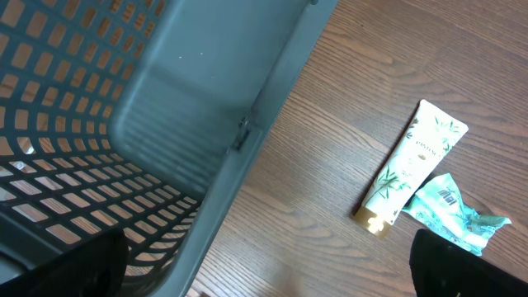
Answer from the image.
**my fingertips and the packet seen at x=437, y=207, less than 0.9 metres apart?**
yes

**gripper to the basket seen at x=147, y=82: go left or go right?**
left

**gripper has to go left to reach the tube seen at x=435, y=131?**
no

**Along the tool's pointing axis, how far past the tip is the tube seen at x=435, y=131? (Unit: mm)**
~292 millimetres

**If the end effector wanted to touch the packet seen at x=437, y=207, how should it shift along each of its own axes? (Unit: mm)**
245 millimetres to the right, 168 millimetres down, 233 millimetres forward

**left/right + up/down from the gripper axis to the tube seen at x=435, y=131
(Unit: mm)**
249 millimetres to the right, 76 millimetres down

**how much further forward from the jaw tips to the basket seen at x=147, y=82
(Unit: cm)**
~39.6 centimetres

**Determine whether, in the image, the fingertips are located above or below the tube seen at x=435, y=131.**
below

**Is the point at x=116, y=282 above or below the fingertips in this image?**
below

